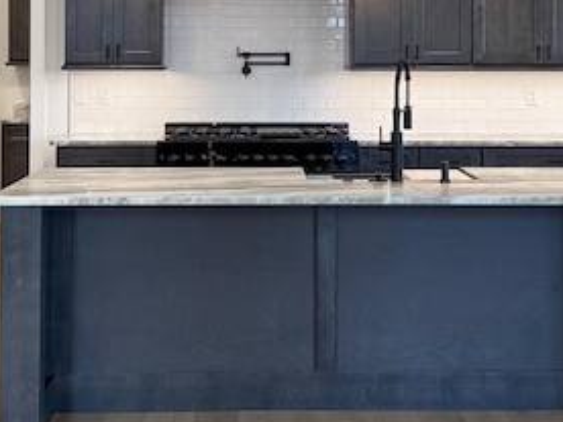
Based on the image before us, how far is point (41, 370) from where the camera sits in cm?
373

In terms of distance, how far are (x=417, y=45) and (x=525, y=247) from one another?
2.80m

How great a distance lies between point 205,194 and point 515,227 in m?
1.18

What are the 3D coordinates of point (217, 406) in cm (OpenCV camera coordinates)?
(-23, 71, 398)

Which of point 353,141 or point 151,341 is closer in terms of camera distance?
point 151,341

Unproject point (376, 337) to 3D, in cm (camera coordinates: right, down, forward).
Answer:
(35, 46, 392)

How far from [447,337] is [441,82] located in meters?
3.13

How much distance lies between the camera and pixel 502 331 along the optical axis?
393 cm

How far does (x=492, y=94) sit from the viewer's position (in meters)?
6.75

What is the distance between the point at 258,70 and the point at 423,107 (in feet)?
3.54

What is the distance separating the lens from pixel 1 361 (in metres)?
3.69

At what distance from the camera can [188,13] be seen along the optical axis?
670 cm

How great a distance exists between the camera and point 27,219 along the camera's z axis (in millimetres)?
3610

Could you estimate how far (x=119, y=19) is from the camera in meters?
6.45

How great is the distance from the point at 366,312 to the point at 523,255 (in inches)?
24.0

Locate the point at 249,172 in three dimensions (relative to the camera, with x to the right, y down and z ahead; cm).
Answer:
(-12, -15, 419)

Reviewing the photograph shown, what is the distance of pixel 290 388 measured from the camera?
156 inches

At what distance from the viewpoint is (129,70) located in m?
6.73

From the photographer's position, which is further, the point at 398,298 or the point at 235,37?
the point at 235,37

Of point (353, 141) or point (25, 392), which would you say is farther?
point (353, 141)

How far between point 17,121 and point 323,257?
5.48 metres
